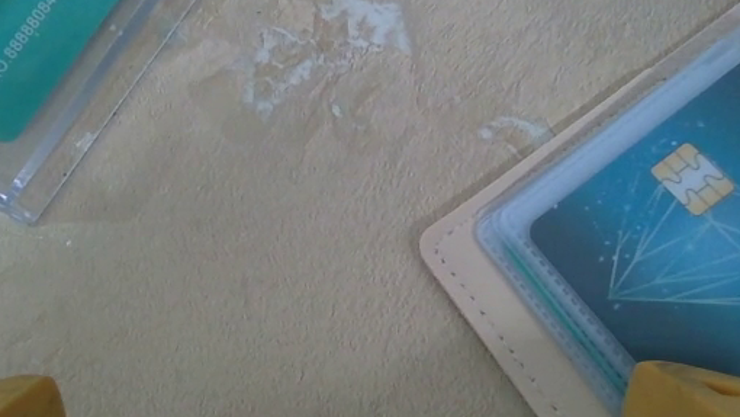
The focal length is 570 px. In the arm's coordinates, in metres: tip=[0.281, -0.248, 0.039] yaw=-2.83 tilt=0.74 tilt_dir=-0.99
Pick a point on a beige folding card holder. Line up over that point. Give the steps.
Beige folding card holder: pixel (512, 334)
Going straight down, the gripper lands at: (364, 382)
Gap right in the picture ≈ 0.030 m
Gap up in the picture ≈ 0.009 m
Picture right, in the arm's axes = (cos(yaw), sin(yaw)) = (cos(-2.83), sin(-2.83)) = (-0.952, -0.307)
Picture up, in the arm's axes = (-sin(yaw), cos(yaw)) = (0.307, -0.952)
Move = gap right × picture right + gap up × picture up = 0.030 × (-0.952, -0.307) + 0.009 × (0.307, -0.952) = (-0.026, -0.018) m
Target = tip + move = (0.281, -0.248) + (-0.026, -0.018) = (0.255, -0.266) m
Length of the move = √((-0.026)² + (-0.018)²) = 0.032 m
Lined up before the move (within 0.02 m)? 0.032 ≥ 0.02, so no
